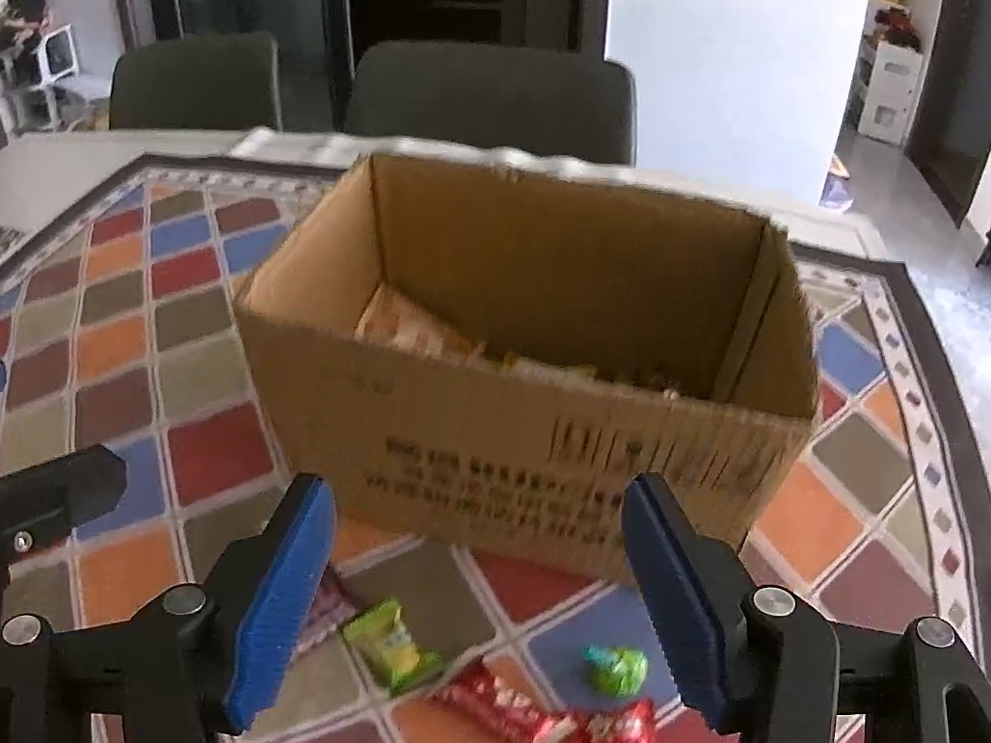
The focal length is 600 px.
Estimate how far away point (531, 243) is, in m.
0.333
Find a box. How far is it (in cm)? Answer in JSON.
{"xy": [552, 271], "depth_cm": 34.1}
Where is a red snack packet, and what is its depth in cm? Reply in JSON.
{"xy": [471, 693], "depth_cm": 22.9}
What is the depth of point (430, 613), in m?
0.277
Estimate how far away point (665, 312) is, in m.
0.336
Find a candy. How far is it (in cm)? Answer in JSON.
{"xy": [381, 636], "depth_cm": 25.3}
